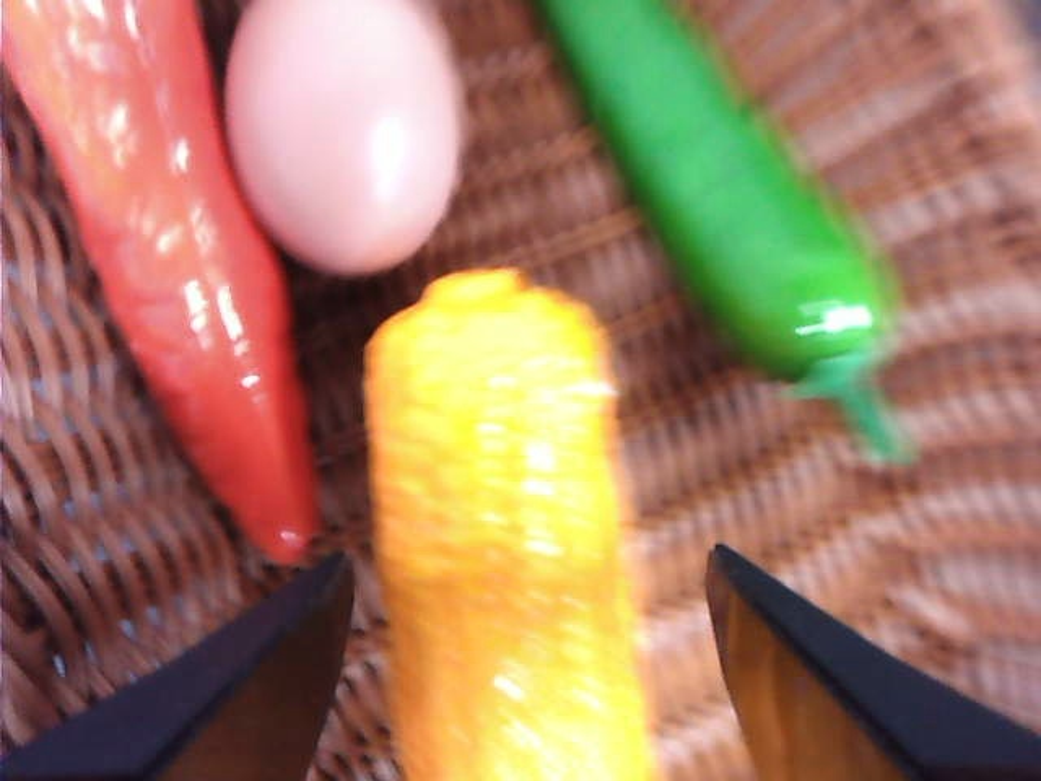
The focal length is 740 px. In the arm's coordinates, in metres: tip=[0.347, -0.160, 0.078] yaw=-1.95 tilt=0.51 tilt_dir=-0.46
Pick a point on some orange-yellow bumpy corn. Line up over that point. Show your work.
Orange-yellow bumpy corn: at (506, 539)
Spot straight below the gripper: (538, 568)
Offset right in the image ~ -0.005 m
Offset up in the image ~ 0.005 m
Image right, in the arm's axes = (cos(yaw), sin(yaw)) = (cos(-1.95), sin(-1.95)) = (-0.370, -0.929)
Image up, in the arm's axes = (-sin(yaw), cos(yaw)) = (0.929, -0.370)
Move = offset right * image right + offset up * image up = -0.005 * (-0.370, -0.929) + 0.005 * (0.929, -0.370) = (0.006, 0.003) m
New position = tip + move = (0.347, -0.160) + (0.006, 0.003) = (0.353, -0.157) m
Length of the move = sqrt(0.006**2 + 0.003**2) = 0.007 m
Already lined up (within 0.02 m)? 0.007 < 0.02, so yes
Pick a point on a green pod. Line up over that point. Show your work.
Green pod: at (732, 213)
Spot straight below the gripper: (538, 568)
Offset right in the image ~ 0.038 m
Offset up in the image ~ 0.066 m
Image right, in the arm's axes = (cos(yaw), sin(yaw)) = (cos(-1.95), sin(-1.95)) = (-0.370, -0.929)
Image up, in the arm's axes = (-sin(yaw), cos(yaw)) = (0.929, -0.370)
Move = offset right * image right + offset up * image up = 0.038 * (-0.370, -0.929) + 0.066 * (0.929, -0.370) = (0.047, -0.060) m
New position = tip + move = (0.347, -0.160) + (0.047, -0.060) = (0.394, -0.220) m
Length of the move = sqrt(0.047**2 + (-0.060)**2) = 0.076 m
Already lined up (within 0.02 m)? 0.076 >= 0.02, so no
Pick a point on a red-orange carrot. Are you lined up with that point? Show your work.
Red-orange carrot: at (181, 244)
Spot straight below the gripper: (538, 568)
Offset right in the image ~ -0.063 m
Offset up in the image ~ 0.057 m
Image right, in the arm's axes = (cos(yaw), sin(yaw)) = (cos(-1.95), sin(-1.95)) = (-0.370, -0.929)
Image up, in the arm's axes = (-sin(yaw), cos(yaw)) = (0.929, -0.370)
Move = offset right * image right + offset up * image up = -0.063 * (-0.370, -0.929) + 0.057 * (0.929, -0.370) = (0.076, 0.037) m
New position = tip + move = (0.347, -0.160) + (0.076, 0.037) = (0.423, -0.123) m
Length of the move = sqrt(0.076**2 + 0.037**2) = 0.085 m
Lined up (within 0.02 m)? 0.085 >= 0.02, so no
